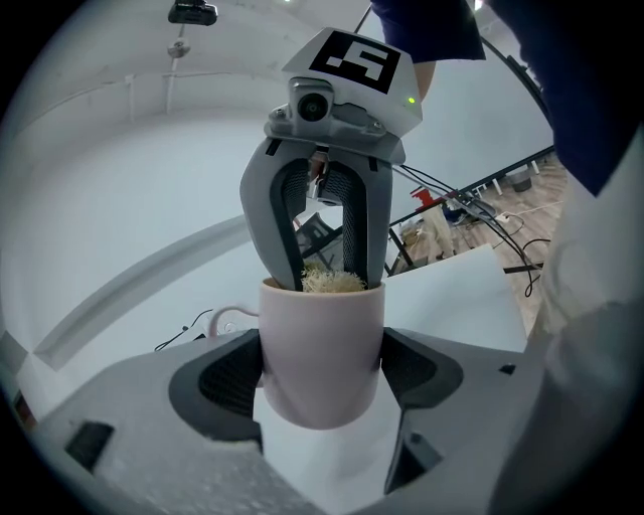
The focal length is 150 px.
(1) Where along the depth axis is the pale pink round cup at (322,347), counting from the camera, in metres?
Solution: 0.064
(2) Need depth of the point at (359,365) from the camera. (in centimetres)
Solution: 6.8
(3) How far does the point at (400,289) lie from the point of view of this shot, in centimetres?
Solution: 38.9
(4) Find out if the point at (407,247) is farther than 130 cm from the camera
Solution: Yes.
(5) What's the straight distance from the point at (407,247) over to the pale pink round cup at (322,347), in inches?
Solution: 119.0
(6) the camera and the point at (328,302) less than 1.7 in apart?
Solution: No.
